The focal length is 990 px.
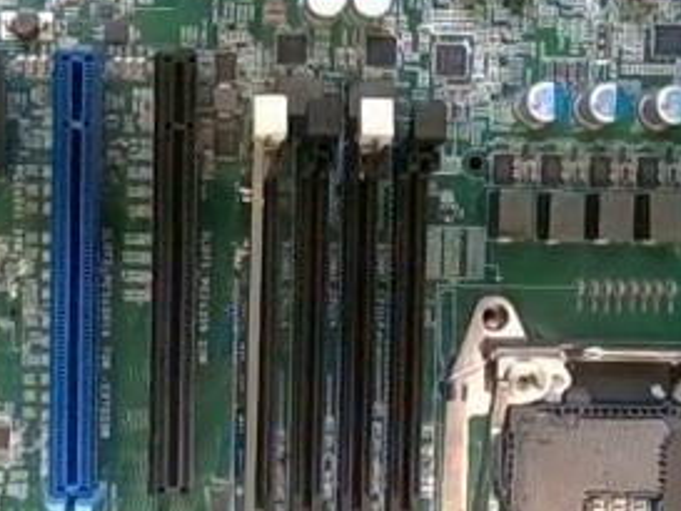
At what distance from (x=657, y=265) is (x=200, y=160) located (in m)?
0.099

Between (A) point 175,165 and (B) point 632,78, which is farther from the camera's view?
(B) point 632,78

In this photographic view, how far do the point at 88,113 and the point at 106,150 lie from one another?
1.2cm

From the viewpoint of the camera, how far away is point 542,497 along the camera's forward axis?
0.711ft

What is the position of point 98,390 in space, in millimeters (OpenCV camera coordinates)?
(-51, 28, 202)

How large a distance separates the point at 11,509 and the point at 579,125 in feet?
0.477

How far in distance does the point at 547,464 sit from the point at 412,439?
0.029 meters

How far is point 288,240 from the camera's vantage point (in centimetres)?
20.7

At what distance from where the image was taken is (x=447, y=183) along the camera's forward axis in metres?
0.215

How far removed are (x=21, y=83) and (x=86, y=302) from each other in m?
0.049

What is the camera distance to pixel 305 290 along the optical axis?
20.7 centimetres

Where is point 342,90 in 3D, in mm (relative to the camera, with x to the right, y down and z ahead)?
(0, -35, 211)

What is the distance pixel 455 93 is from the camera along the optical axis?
21.5cm

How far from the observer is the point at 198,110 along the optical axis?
0.673 ft

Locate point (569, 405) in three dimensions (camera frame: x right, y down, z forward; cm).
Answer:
(4.7, 3.2, 21.7)

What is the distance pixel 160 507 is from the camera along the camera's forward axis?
205mm

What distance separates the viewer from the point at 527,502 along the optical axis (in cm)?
21.6

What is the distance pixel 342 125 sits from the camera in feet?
0.666

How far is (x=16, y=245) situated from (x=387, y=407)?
0.085 meters
